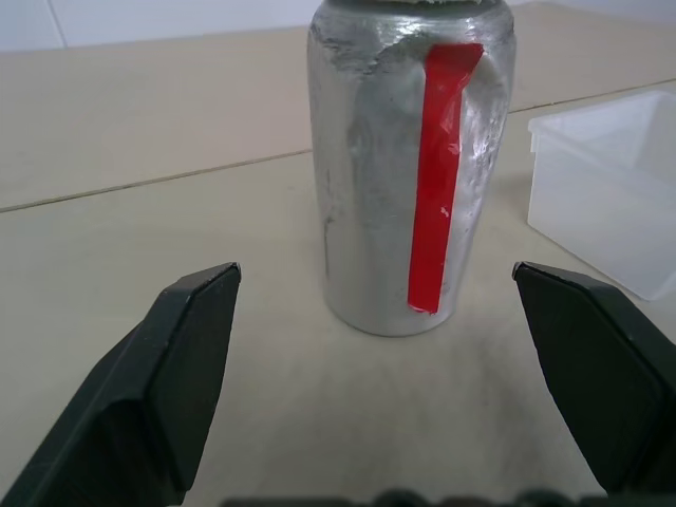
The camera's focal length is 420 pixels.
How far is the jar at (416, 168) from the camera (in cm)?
11.8
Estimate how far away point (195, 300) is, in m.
0.075
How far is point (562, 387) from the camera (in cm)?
8.3
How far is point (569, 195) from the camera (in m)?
0.177
